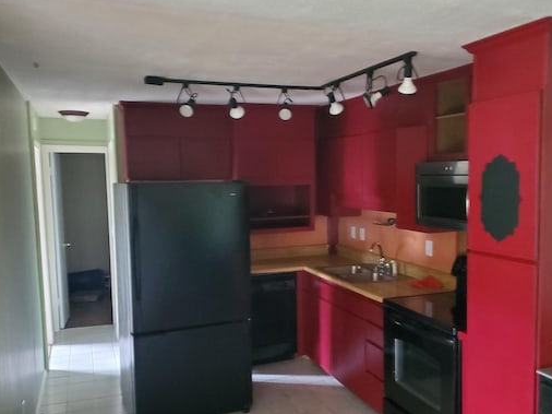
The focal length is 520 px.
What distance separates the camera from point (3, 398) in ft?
7.80

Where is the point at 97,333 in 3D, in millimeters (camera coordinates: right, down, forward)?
(-1930, 1373, 5702)

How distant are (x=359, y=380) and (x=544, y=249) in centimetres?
198

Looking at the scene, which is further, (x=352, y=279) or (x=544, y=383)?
(x=352, y=279)

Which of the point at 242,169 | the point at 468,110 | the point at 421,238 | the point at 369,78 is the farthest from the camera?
the point at 242,169

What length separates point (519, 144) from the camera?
224 centimetres

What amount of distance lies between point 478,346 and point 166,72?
2288mm

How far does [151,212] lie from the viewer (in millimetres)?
3371

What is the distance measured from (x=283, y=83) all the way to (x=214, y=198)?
0.90 metres

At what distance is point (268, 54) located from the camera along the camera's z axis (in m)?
2.68

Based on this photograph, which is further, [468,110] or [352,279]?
[352,279]

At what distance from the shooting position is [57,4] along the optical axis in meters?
1.92

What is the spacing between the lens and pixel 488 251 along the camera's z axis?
2.44m

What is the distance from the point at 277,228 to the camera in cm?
481

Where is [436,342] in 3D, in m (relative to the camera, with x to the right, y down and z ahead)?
(0.87, 0.73, 2.78)

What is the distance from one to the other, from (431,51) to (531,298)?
130 cm

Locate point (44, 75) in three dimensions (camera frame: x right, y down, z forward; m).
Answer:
(-1.38, -0.78, 3.21)

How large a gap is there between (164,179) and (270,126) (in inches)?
40.6

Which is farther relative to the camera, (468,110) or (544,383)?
(468,110)

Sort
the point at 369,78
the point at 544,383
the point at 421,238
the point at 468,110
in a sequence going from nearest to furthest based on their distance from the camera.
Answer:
1. the point at 544,383
2. the point at 468,110
3. the point at 369,78
4. the point at 421,238

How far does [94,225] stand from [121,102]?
11.4 feet

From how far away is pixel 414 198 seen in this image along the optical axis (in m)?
3.42

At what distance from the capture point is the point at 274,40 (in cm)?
242
